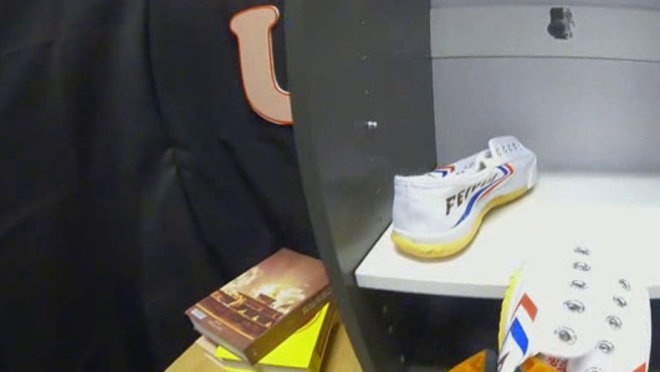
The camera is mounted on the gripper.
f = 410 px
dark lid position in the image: Not in this picture
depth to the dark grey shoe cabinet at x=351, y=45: 291 mm
